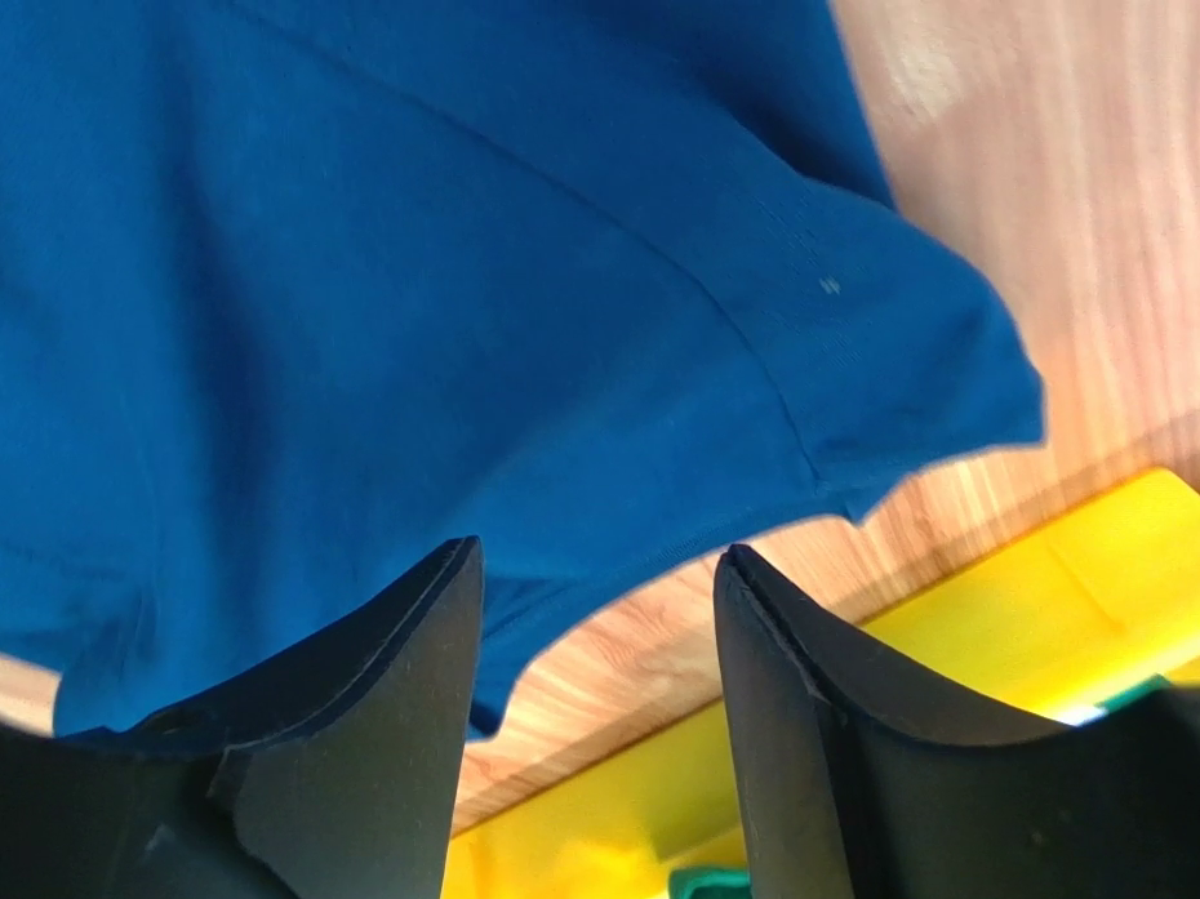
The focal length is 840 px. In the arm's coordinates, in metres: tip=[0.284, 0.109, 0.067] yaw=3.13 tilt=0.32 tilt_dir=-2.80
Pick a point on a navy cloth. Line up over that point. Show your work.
Navy cloth: at (296, 288)
Going straight down, the gripper lands at: (525, 377)
Offset right in the image ≈ -0.042 m
Offset up in the image ≈ 0.032 m
Image right, in the arm's axes = (cos(yaw), sin(yaw)) = (cos(3.13), sin(3.13)) = (-1.000, 0.012)
Image up, in the arm's axes = (-sin(yaw), cos(yaw)) = (-0.012, -1.000)
Move = offset right × image right + offset up × image up = -0.042 × (-1.000, 0.012) + 0.032 × (-0.012, -1.000) = (0.042, -0.033) m
Goal = tip + move = (0.284, 0.109) + (0.042, -0.033) = (0.326, 0.076) m
Length of the move = √(0.042² + (-0.033)²) = 0.053 m
Lined up already (within 0.02 m)? 0.053 ≥ 0.02, so no
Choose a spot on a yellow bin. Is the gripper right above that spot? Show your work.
Yellow bin: at (1133, 595)
Going straight down, the gripper lands at: (525, 377)
Offset right in the image ≈ 0.180 m
Offset up in the image ≈ -0.099 m
Image right, in the arm's axes = (cos(yaw), sin(yaw)) = (cos(3.13), sin(3.13)) = (-1.000, 0.012)
Image up, in the arm's axes = (-sin(yaw), cos(yaw)) = (-0.012, -1.000)
Move = offset right × image right + offset up × image up = 0.180 × (-1.000, 0.012) + (-0.099) × (-0.012, -1.000) = (-0.179, 0.101) m
Goal = tip + move = (0.284, 0.109) + (-0.179, 0.101) = (0.105, 0.210) m
Length of the move = √((-0.179)² + 0.101²) = 0.206 m
Lined up (within 0.02 m)? 0.206 ≥ 0.02, so no
